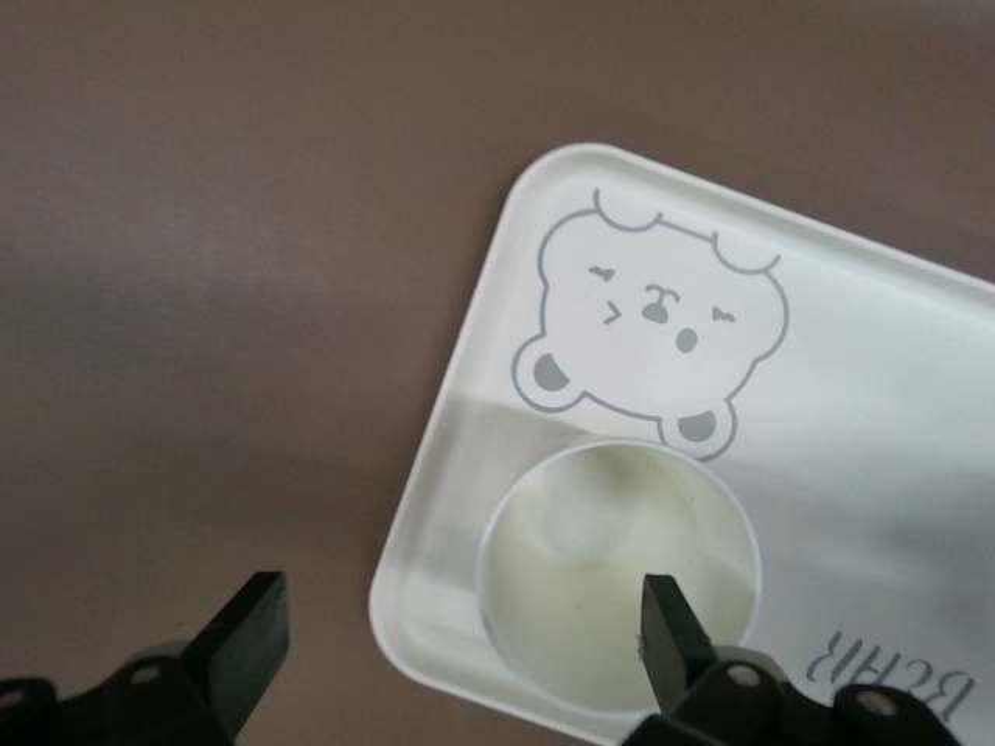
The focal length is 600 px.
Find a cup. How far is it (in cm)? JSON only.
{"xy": [607, 513], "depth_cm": 24.1}
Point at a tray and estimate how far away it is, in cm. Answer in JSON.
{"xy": [816, 364], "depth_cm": 24.0}
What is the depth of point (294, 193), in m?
0.24
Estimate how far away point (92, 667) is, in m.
0.25
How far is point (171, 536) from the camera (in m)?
0.25
